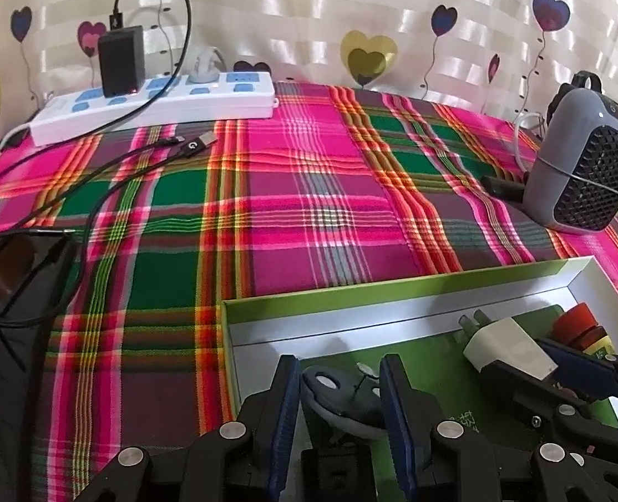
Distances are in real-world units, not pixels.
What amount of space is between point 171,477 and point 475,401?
137 millimetres

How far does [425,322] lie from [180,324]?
0.398 ft

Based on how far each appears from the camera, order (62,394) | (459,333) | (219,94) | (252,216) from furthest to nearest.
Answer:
1. (219,94)
2. (252,216)
3. (459,333)
4. (62,394)

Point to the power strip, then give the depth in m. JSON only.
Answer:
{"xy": [153, 107], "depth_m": 0.271}

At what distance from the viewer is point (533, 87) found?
16.29 inches

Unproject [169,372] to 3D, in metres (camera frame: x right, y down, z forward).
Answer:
(-0.062, 0.052, 0.134)

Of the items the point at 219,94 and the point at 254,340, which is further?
the point at 219,94

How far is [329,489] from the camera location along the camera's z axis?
9.2cm

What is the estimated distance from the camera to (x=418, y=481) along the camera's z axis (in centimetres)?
6.0

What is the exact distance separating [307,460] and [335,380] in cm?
3.1

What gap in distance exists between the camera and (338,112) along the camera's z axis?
1.106ft

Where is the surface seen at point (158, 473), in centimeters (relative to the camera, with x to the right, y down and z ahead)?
(-3.7, 5.1, 6.2)

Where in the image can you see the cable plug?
(195, 143)

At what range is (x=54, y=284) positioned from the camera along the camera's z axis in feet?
0.476

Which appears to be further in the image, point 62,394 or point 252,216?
point 252,216

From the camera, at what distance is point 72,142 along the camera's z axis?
256 millimetres

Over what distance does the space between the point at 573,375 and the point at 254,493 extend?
0.504ft

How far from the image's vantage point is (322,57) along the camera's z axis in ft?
1.208

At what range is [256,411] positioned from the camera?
8.4cm
